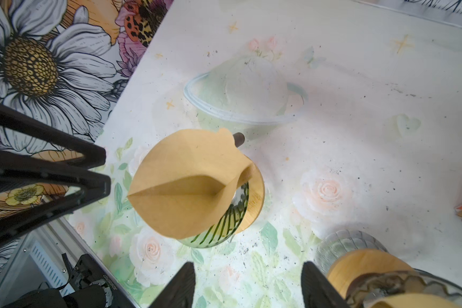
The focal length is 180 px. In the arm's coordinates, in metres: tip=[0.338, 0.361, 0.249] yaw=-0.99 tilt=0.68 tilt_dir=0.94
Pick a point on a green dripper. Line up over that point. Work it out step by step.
Green dripper: pixel (226, 230)
Spot straight below the gripper: (282, 221)
Gap right in the image ≈ -0.032 m
Gap up in the image ≈ 0.011 m (measured in the arm's xy plane; from this camera angle, the point appears below the landing spot)
Image right, in the arm's axes = (cos(yaw), sin(yaw)) = (cos(-0.99), sin(-0.99)) = (0.549, -0.836)
Image up, in the arm's axes = (-sin(yaw), cos(yaw)) = (0.836, 0.549)
Move = gap right × image right + gap up × image up = -0.032 × (0.549, -0.836) + 0.011 × (0.836, 0.549) = (-0.008, 0.033) m
New position = tip + move = (0.338, 0.361) + (-0.008, 0.033) = (0.330, 0.394) m
Length of the move = √((-0.008)² + 0.033²) = 0.034 m
Lined up before moving (within 0.02 m)? 0.034 ≥ 0.02, so no
